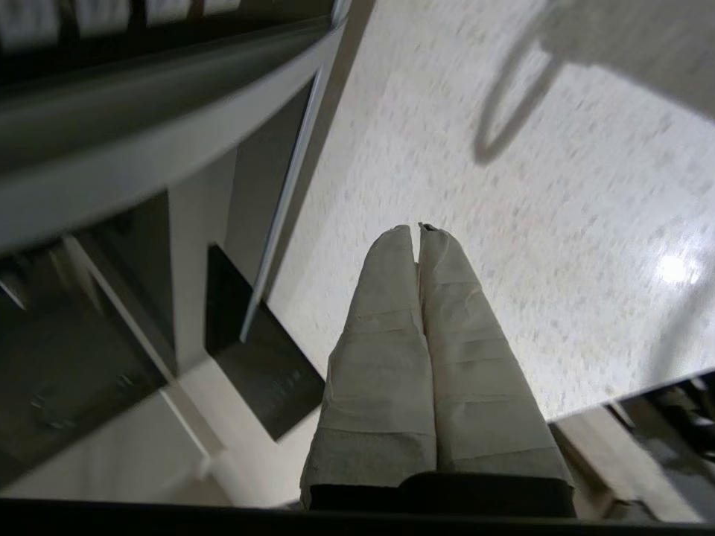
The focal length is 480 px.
What distance is the point at (174, 473) from the camera at in cm? Number only.
=> 110.1
What distance is the point at (277, 269) from the camera at in cm? Number only.
=> 42.2
What distance is the point at (436, 211) from the camera at in cm? Number only.
=> 24.9
What distance is the point at (153, 458) from the camera at in cm? Number only.
=> 110.6
What distance is the point at (191, 428) from the camera at in cm? Number only.
=> 114.6
What distance is the point at (293, 36) from the camera at in cm? Number only.
=> 19.0
Give me the depth of the point at (115, 460). Answer in cm. Number only.
=> 108.9
